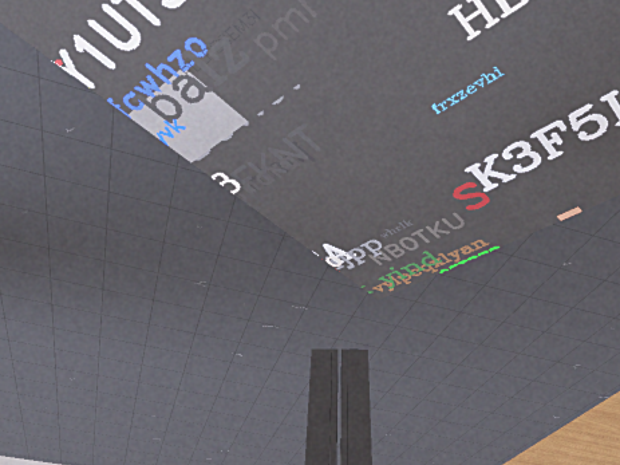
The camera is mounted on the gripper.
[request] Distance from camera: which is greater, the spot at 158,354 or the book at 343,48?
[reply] The spot at 158,354.
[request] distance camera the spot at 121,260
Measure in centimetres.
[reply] Around 27.8 cm.
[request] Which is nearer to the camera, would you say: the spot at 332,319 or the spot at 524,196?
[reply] The spot at 524,196.
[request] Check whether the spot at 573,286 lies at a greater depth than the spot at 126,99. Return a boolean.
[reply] True
